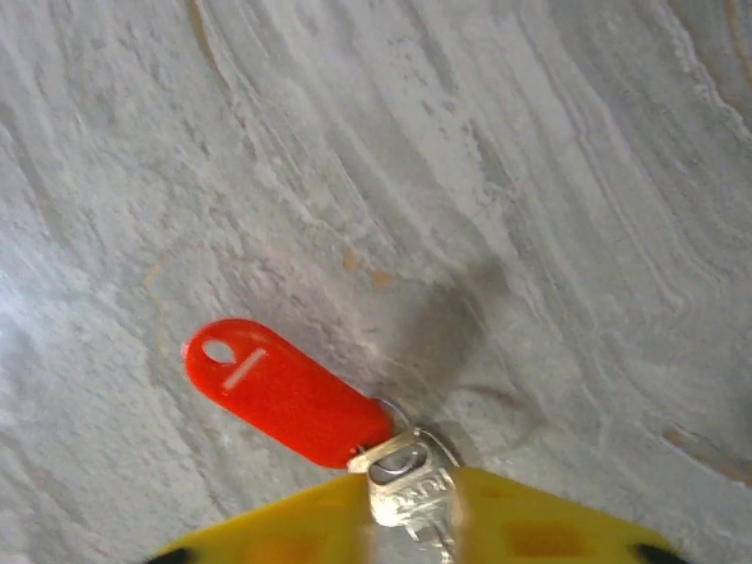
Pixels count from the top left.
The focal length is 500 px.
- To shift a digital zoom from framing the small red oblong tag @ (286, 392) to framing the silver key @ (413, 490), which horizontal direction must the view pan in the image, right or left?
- right
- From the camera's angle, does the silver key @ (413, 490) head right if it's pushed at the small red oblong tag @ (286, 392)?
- no
